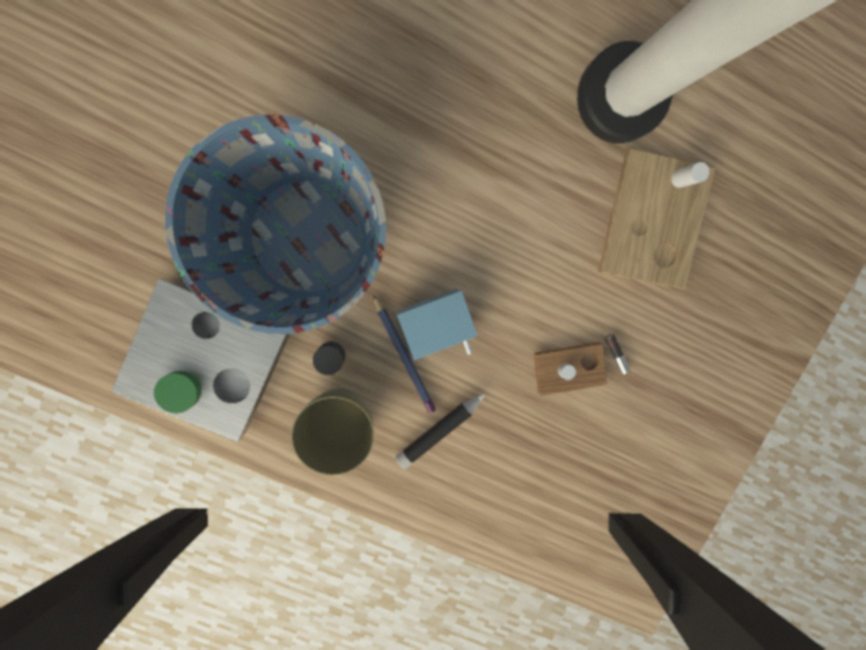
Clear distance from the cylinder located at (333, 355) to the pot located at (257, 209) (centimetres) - 4.0cm
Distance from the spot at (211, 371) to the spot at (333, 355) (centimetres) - 11.4cm
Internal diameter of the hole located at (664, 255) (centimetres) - 2.5cm
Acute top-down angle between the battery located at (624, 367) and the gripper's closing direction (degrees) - 62 degrees
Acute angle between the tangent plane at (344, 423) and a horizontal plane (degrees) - 0 degrees
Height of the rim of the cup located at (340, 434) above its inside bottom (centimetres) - 5.0cm
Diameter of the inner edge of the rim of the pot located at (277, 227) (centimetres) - 14.5cm
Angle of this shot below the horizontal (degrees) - 81 degrees
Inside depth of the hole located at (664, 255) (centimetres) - 0.3cm
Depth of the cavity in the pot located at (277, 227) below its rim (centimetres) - 12.0cm
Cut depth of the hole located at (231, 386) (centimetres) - 1.5cm
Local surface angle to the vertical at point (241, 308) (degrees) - 6 degrees
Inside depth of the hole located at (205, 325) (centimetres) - 2.1cm
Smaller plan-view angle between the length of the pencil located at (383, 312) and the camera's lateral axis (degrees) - 64 degrees
